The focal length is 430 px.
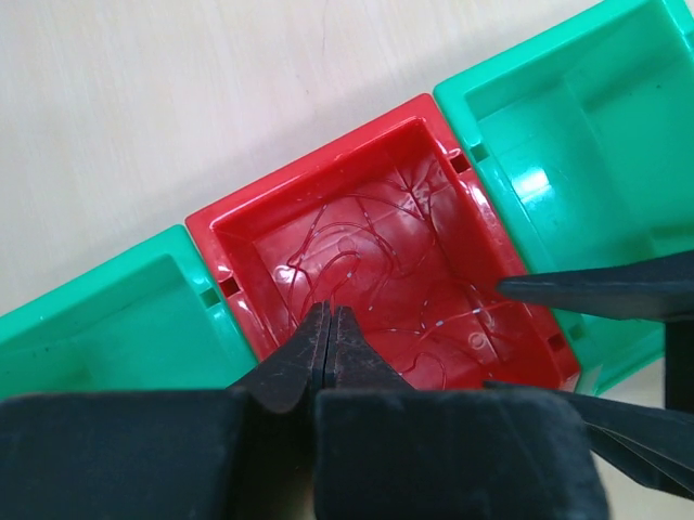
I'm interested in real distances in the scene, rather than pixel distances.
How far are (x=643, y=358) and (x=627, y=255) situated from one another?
0.230ft

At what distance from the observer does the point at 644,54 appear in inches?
8.17

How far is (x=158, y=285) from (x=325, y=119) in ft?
0.454

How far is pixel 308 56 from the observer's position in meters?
0.260

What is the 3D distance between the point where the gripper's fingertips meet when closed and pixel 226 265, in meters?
0.058

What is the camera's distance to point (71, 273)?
0.831ft

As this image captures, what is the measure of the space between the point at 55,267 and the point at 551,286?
0.270 meters

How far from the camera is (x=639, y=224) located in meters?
0.263

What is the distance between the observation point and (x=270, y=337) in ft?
0.601

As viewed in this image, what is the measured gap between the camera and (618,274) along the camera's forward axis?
0.144 m

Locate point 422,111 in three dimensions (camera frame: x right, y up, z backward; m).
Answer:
(0.031, 0.067, -0.184)

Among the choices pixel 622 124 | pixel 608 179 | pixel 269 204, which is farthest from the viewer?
pixel 608 179

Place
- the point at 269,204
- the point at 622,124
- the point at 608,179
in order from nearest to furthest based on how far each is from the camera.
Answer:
the point at 269,204 < the point at 622,124 < the point at 608,179

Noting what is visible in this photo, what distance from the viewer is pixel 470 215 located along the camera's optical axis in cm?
18.8

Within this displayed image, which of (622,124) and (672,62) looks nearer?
(672,62)

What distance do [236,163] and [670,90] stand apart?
23.2 centimetres

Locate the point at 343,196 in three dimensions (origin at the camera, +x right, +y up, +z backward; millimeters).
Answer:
(-4, 42, -256)

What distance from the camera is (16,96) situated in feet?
0.833

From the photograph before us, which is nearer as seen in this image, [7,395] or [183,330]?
[7,395]

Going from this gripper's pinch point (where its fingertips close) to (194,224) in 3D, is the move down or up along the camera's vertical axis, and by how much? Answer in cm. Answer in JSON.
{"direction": "up", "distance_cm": 3.4}

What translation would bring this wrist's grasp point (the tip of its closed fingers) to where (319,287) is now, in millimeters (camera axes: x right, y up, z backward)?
(-13, 3, -106)

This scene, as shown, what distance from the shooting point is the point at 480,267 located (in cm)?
21.2

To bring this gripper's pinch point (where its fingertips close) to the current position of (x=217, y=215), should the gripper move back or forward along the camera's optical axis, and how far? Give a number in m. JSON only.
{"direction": "forward", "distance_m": 0.030}

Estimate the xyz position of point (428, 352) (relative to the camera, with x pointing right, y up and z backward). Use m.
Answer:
(0.048, -0.052, -0.257)

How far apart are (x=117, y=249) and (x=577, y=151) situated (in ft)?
0.951

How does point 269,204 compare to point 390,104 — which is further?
point 390,104

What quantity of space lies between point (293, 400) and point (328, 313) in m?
0.064
